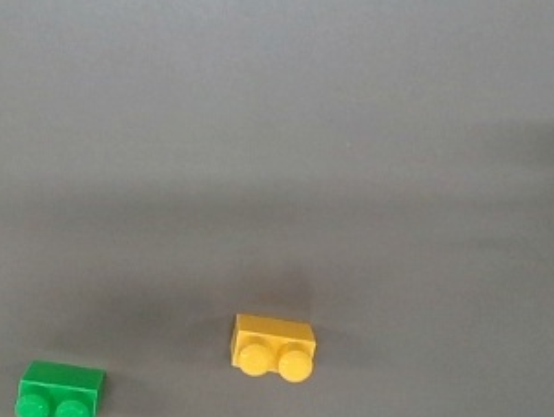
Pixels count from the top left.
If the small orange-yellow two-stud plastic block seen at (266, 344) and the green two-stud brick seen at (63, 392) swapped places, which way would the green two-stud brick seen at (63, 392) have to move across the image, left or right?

right

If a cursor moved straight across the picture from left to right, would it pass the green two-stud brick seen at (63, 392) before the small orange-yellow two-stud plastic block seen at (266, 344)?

yes

